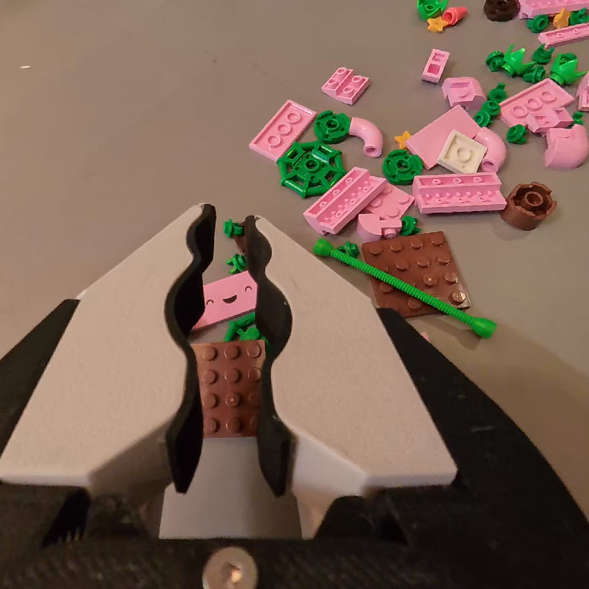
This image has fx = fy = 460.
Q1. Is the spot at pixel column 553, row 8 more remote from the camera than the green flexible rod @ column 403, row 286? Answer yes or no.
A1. yes

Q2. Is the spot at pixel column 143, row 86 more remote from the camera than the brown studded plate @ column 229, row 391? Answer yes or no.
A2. yes

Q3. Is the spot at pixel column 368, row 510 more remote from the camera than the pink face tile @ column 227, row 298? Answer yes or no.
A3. no

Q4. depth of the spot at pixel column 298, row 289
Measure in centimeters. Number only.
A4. 10.2

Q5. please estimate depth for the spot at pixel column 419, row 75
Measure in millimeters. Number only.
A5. 223

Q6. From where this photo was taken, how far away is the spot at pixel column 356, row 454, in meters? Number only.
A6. 0.070

